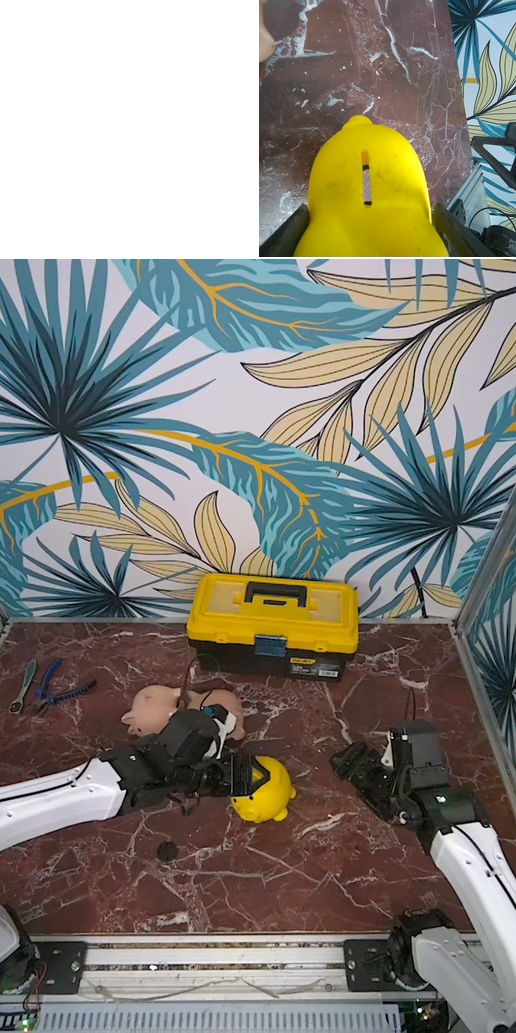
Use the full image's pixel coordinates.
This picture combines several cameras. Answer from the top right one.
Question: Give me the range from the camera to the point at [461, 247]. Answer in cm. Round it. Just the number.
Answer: 7

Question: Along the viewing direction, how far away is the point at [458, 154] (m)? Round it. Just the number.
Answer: 0.47

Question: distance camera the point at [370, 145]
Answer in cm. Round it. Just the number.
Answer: 10

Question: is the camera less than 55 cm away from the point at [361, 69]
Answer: Yep.

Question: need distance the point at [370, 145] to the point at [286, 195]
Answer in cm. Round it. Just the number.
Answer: 13

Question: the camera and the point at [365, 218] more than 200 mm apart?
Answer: Nope.

